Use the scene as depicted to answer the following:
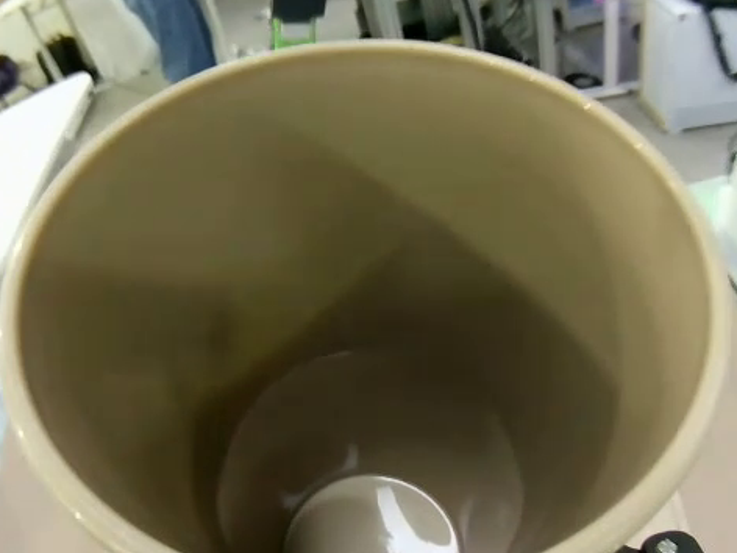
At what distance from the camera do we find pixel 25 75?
3201 millimetres

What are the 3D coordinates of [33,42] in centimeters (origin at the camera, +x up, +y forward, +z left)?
(157.4, 303.9, 216.3)

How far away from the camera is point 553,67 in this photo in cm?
195.0

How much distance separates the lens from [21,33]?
2966 mm

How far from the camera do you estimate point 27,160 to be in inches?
31.02

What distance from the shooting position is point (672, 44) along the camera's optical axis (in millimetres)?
1633

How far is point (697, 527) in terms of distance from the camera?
0.265 meters

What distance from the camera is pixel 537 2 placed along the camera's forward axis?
173.6 centimetres

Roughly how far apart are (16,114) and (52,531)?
0.952 m

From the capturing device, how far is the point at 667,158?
71.66 inches

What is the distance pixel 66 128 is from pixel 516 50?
68.96 inches

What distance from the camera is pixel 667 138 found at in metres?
1.889

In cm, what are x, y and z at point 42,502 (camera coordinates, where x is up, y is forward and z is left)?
(-16.4, 34.4, 23.9)

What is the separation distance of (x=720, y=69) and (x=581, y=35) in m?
0.991

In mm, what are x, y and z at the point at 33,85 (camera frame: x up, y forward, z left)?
(1354, 3259, 2271)
